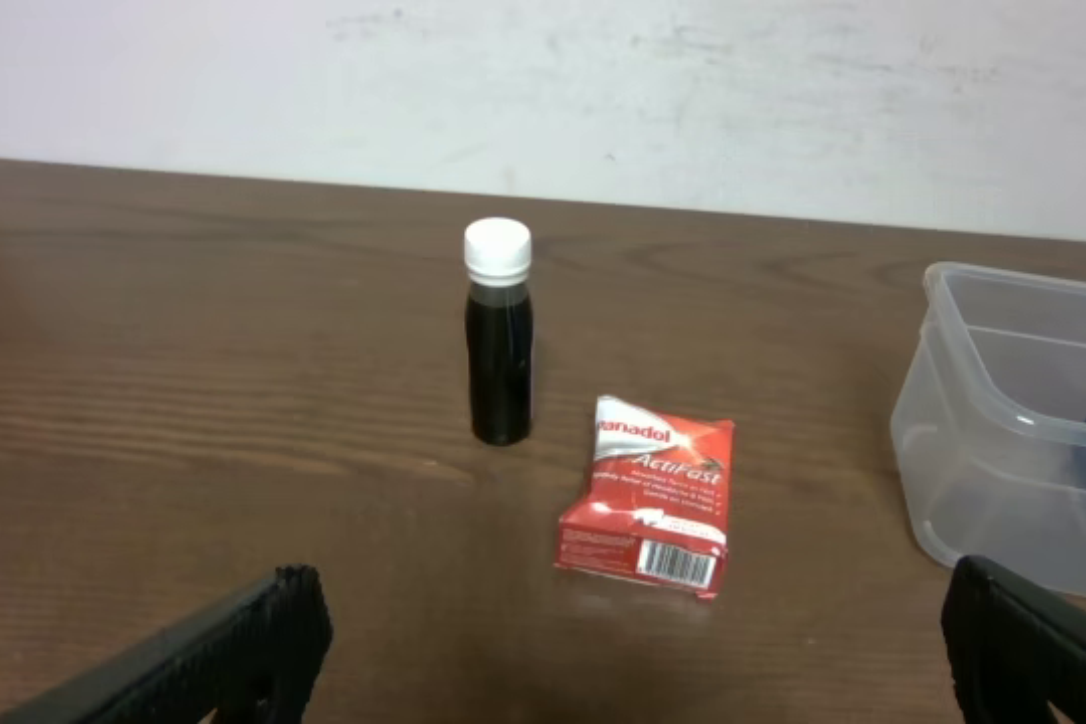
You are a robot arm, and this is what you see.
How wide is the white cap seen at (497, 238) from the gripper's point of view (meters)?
That'd be about 0.028 m.
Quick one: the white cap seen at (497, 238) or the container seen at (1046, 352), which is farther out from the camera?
That would be the container.
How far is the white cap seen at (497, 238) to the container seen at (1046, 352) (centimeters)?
I get 28.6 cm.
